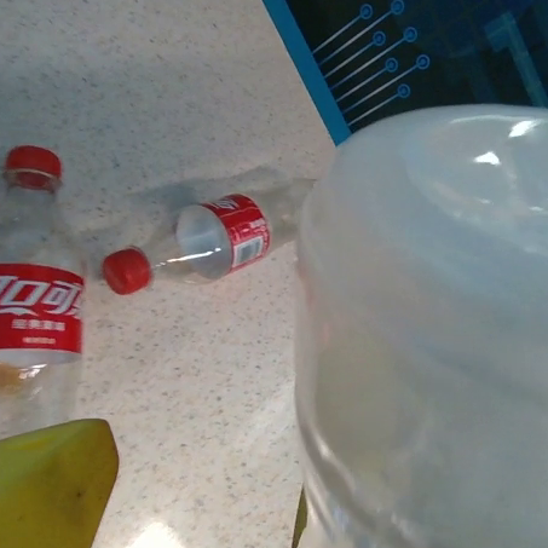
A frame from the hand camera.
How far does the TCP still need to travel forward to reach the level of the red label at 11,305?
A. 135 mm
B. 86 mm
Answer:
A
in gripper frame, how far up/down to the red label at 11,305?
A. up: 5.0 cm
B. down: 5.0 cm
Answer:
B
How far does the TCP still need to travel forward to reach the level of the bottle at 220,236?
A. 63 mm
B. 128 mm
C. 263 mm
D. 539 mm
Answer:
C
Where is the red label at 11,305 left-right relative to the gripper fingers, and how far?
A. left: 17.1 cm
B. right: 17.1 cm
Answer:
A
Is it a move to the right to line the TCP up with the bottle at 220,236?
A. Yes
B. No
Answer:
B
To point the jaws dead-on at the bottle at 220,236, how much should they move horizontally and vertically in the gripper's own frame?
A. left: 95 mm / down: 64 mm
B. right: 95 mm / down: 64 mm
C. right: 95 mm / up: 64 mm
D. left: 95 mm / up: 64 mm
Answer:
A
